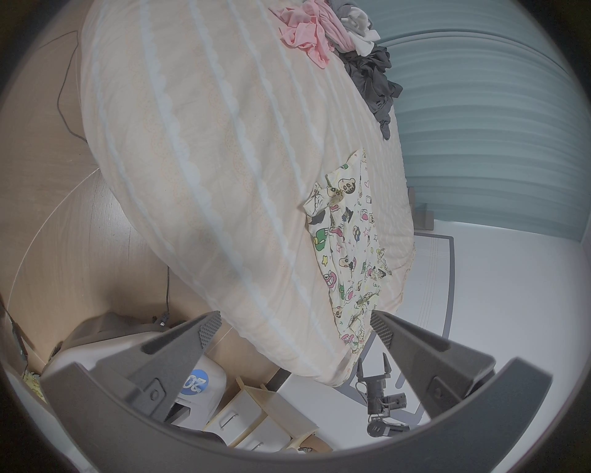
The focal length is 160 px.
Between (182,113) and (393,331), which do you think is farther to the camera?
(182,113)

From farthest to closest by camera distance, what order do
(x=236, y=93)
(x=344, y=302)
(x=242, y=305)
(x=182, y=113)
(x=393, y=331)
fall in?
(x=344, y=302)
(x=242, y=305)
(x=236, y=93)
(x=182, y=113)
(x=393, y=331)

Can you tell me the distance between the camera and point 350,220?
0.393 m

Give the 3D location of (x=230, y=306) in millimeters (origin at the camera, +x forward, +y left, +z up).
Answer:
(219, 97, -106)

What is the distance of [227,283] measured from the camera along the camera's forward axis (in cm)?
19.9

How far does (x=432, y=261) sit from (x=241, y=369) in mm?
1548

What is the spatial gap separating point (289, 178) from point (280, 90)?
152mm

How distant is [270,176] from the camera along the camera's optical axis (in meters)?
0.213

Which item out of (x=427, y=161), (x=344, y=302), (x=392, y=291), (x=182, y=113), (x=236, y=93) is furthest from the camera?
(x=427, y=161)

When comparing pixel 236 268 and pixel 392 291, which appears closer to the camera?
pixel 236 268

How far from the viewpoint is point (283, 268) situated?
248 millimetres

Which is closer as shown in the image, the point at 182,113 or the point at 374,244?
the point at 182,113

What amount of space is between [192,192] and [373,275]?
63.8 centimetres

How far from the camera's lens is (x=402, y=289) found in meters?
0.747

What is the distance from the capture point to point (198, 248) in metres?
0.169

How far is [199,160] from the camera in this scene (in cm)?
14.6

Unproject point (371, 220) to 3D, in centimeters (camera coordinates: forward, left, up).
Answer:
(50.1, -25.8, 5.4)

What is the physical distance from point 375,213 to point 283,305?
465mm

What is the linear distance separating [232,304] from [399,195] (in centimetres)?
109.3

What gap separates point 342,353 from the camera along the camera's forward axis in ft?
1.699

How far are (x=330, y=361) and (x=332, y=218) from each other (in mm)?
462

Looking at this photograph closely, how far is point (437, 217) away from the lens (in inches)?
54.04

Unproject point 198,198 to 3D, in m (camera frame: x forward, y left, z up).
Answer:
(0.154, 0.104, 0.041)
